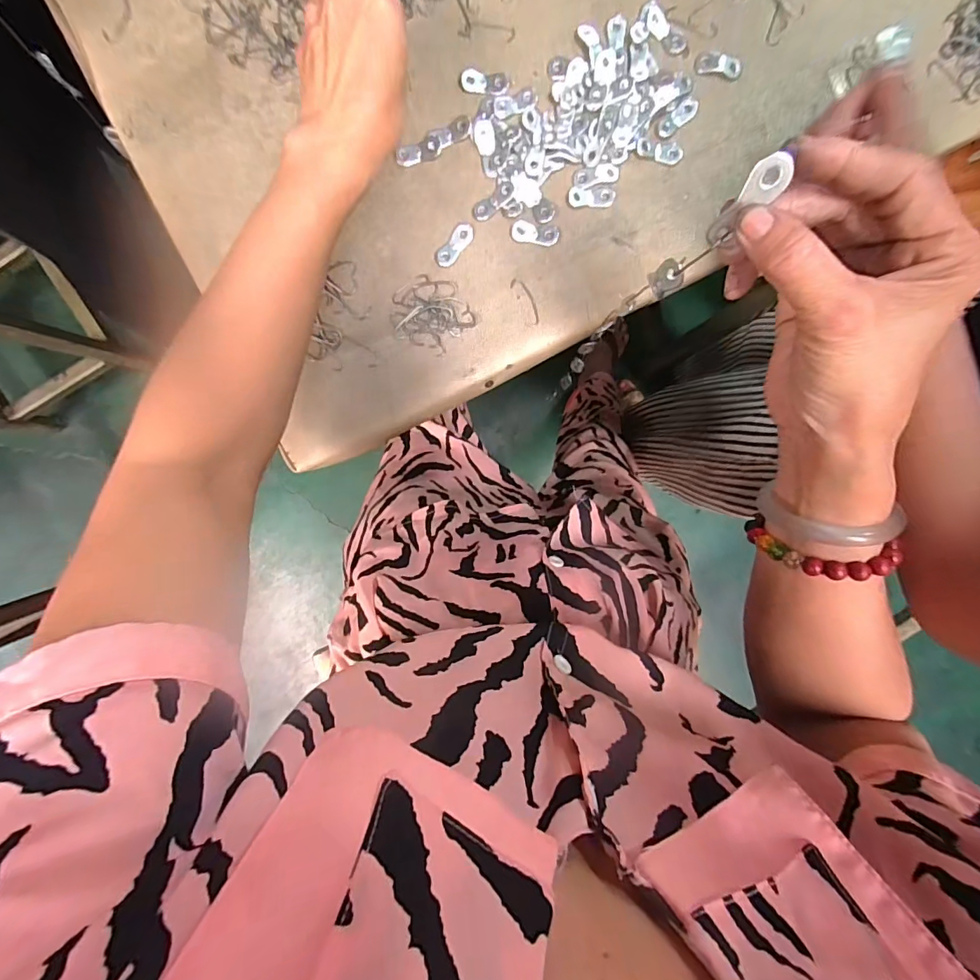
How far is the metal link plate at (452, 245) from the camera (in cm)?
38.0
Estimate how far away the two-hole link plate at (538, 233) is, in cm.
38.0
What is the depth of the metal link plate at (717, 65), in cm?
37.6
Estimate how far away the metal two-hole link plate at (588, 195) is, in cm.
37.9
